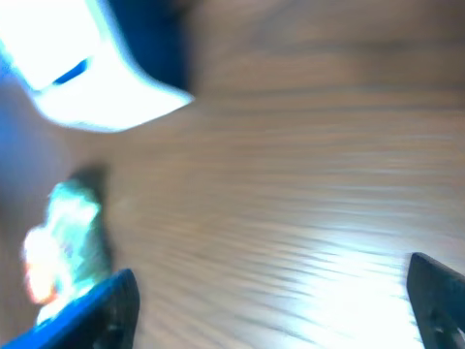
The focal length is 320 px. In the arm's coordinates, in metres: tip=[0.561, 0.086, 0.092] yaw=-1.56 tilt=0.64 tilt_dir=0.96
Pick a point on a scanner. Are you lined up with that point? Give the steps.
Scanner: pixel (82, 67)
Where the gripper would land if it went straight down: (353, 224)
Offset right in the image ~ -0.139 m
Offset up in the image ~ 0.090 m
Image right, in the arm's axes = (cos(yaw), sin(yaw)) = (cos(-1.56), sin(-1.56)) = (0.011, -1.000)
Image up, in the arm's axes = (-sin(yaw), cos(yaw)) = (1.000, 0.011)
Move = offset right * image right + offset up * image up = -0.139 * (0.011, -1.000) + 0.090 * (1.000, 0.011) = (0.088, 0.140) m
Goal = tip + move = (0.561, 0.086) + (0.088, 0.140) = (0.649, 0.226) m
Length of the move = sqrt(0.088**2 + 0.140**2) = 0.165 m
Lined up (within 0.02 m)? 0.165 >= 0.02, so no
